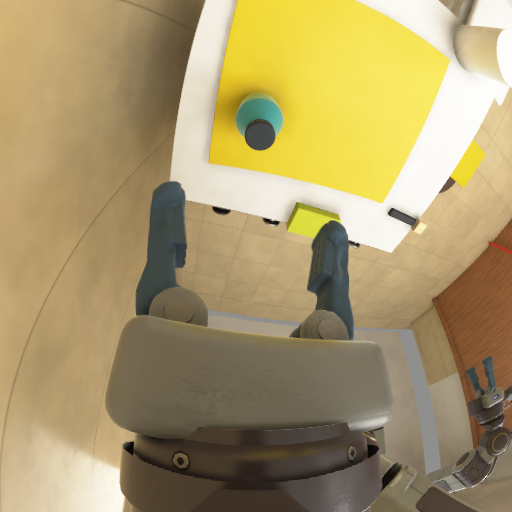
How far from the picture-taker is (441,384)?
1983 mm

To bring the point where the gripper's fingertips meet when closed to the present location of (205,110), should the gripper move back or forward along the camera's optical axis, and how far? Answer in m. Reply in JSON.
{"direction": "forward", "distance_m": 0.209}

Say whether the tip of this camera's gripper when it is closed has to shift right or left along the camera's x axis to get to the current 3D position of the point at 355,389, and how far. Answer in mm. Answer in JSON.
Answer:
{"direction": "right", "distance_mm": 26}

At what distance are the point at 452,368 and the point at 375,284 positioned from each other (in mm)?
1742

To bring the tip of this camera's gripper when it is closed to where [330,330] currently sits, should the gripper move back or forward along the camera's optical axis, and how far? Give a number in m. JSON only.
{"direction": "back", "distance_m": 0.047}

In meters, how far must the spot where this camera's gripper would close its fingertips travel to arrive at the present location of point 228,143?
0.305

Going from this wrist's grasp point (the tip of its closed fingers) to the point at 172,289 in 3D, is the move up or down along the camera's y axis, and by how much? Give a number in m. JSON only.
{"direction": "down", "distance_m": 0.032}

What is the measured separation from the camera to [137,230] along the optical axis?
73.9cm

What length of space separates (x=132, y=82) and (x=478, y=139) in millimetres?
2018

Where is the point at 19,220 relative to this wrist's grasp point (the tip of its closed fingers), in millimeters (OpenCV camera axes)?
(-313, -25, 64)

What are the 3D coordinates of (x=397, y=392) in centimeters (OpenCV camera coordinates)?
(196.2, 189.2, 236.0)

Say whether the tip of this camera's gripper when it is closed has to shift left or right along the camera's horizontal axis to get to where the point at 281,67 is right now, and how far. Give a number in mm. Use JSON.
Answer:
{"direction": "right", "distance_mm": 40}

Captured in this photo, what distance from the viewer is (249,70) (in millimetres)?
273

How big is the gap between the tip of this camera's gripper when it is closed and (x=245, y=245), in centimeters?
162.1

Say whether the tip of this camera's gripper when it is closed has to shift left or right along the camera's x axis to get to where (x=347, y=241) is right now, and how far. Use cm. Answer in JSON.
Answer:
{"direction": "right", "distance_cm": 4.9}

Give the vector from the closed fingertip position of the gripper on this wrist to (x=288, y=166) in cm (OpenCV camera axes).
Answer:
(6.1, -14.3, 27.8)

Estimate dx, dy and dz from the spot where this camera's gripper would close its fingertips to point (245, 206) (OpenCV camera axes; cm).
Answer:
(-2.1, -8.3, 35.9)

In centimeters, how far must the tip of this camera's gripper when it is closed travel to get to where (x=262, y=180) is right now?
33.8

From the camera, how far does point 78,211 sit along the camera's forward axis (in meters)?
0.341

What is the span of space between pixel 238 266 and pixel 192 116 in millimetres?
1614
